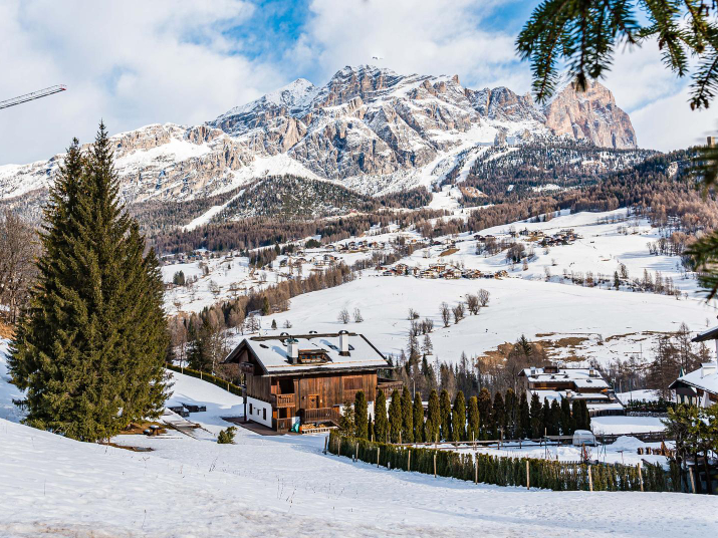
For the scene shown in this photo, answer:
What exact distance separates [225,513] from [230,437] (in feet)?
60.8

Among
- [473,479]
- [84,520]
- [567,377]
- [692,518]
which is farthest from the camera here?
[567,377]

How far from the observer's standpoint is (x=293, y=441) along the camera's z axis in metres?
31.9

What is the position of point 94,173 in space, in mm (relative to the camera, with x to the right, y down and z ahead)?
(-10337, -3763, 22207)

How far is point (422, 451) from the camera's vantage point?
22158mm

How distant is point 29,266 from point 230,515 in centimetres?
4226

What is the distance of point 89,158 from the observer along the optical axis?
22.3m

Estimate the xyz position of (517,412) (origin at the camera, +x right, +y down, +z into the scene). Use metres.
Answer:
(9.63, 8.67, 32.85)

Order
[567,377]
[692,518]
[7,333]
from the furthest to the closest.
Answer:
1. [567,377]
2. [7,333]
3. [692,518]

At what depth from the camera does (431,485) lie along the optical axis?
61.0 ft

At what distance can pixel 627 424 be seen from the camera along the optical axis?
40753 mm

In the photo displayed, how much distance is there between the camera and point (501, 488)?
18.4m

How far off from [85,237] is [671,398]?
5899cm

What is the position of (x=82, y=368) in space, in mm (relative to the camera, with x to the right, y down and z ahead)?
(-10005, 3639, 20576)

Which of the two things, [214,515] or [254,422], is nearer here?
[214,515]

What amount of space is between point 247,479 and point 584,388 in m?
52.5

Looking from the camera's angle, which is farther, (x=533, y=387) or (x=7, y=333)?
(x=533, y=387)

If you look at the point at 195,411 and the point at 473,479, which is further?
the point at 195,411

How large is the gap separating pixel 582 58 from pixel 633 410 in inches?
2133

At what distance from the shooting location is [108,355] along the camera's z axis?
21.3 m

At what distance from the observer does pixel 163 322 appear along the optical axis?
30.0 metres

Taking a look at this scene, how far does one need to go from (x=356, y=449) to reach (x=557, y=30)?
25.1m

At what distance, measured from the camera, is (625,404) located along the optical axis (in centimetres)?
5765
